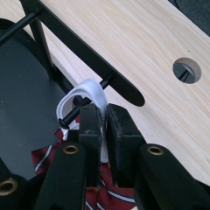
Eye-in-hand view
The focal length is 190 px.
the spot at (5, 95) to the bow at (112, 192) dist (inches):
8.4
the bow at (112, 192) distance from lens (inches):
9.7
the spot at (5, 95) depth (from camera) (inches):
11.2
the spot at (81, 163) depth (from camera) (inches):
2.5
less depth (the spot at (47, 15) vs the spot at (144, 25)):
spot at (47, 15)
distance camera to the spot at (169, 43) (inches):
13.9
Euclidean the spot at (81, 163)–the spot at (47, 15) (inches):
3.8
